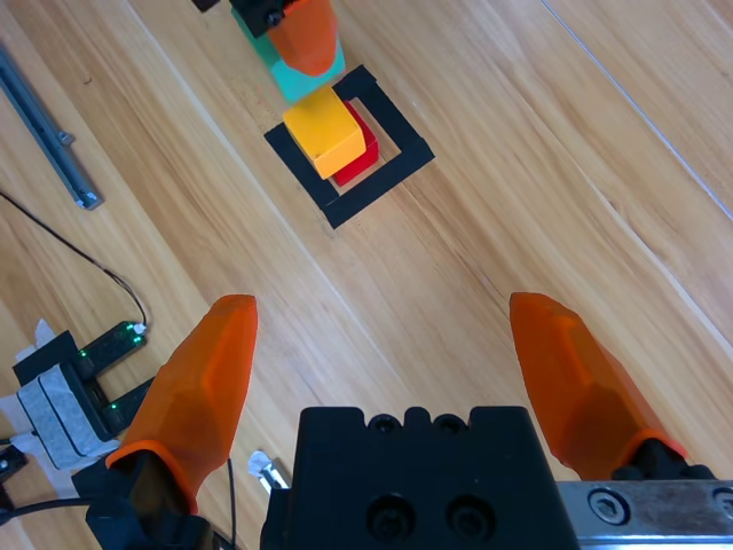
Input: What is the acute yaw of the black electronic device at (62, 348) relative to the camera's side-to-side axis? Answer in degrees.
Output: 32°
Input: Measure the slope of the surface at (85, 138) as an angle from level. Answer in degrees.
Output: 0°
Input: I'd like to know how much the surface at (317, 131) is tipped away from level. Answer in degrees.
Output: 1°
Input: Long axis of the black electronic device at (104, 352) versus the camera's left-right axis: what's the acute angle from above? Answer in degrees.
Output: 34°
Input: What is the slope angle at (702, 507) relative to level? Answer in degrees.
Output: 49°
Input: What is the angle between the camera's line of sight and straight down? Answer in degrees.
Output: 7°
